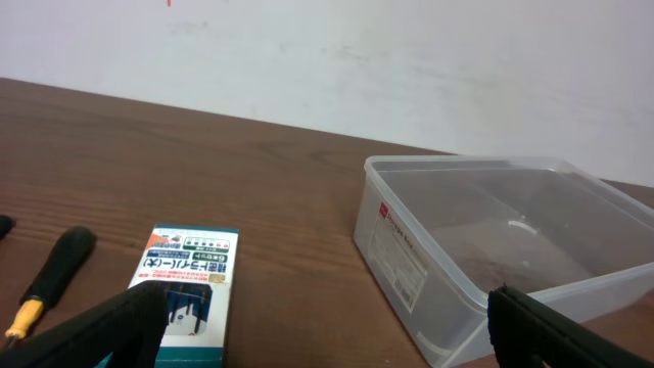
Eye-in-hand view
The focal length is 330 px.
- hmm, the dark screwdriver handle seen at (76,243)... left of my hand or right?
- left
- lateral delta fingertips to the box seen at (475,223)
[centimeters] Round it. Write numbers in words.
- right: twenty centimetres
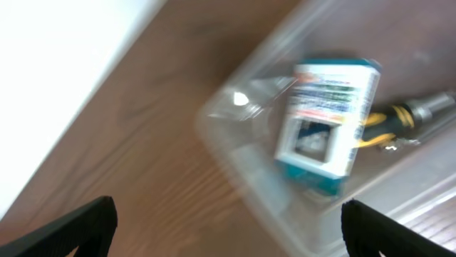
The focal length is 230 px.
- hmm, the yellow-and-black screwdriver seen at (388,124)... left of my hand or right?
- right
